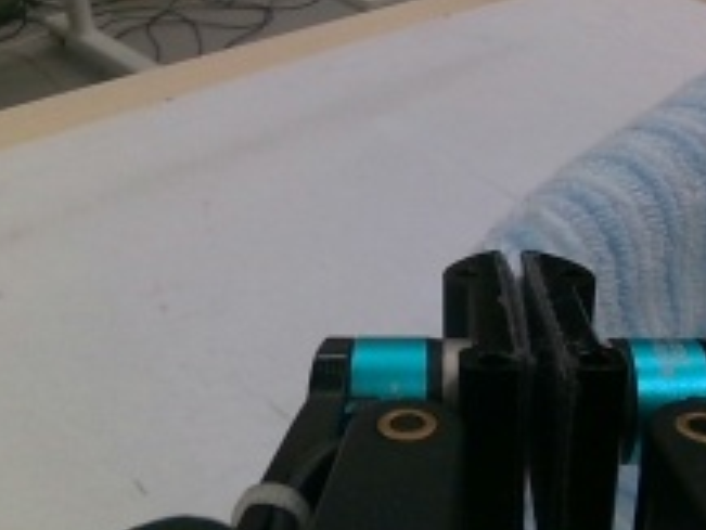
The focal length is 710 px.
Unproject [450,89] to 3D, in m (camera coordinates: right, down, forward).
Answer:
(0.054, -0.096, 0.385)

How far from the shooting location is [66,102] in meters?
0.370

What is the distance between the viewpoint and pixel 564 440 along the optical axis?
0.243 feet

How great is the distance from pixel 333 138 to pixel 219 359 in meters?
0.147

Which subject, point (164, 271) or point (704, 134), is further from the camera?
point (164, 271)

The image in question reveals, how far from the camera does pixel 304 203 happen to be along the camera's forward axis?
11.79 inches

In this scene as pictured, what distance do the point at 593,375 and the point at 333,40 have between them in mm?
393

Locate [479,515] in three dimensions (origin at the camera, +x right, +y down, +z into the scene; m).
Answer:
(0.014, 0.028, 0.077)

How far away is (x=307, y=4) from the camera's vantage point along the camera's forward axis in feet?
7.215

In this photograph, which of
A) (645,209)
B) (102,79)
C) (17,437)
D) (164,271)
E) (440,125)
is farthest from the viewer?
(102,79)

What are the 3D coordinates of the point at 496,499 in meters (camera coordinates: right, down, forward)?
(0.016, 0.026, 0.077)

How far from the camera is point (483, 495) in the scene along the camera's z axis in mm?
77

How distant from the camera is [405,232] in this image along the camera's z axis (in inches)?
11.23

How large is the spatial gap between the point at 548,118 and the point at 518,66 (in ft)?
0.211

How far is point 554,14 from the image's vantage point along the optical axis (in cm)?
48.2

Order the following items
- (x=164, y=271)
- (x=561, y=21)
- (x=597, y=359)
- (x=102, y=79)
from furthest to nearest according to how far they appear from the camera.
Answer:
1. (x=102, y=79)
2. (x=561, y=21)
3. (x=164, y=271)
4. (x=597, y=359)

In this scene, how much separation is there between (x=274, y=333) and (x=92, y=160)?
13.7cm

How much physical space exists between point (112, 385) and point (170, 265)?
0.058 m

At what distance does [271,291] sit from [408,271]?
51 millimetres

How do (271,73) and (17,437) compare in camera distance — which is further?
(271,73)

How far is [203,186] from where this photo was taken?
30.9cm

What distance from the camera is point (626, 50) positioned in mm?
436

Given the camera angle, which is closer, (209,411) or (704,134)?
(704,134)
